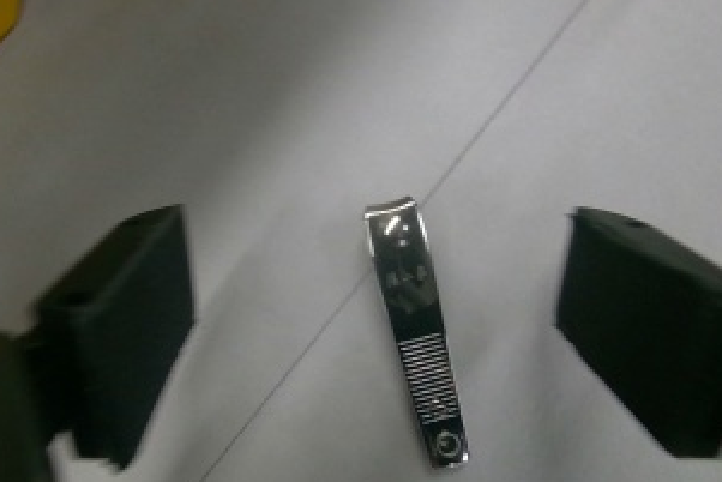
[request] Measure the width of the small silver nail clipper from the image. Roughly is fine. Reply in plain English.
[reply] Probably around 1 centimeter.
[request] How long is the small silver nail clipper from one end to the other? Roughly is fine. Reply in plain English.
[reply] I make the small silver nail clipper about 6 centimeters.
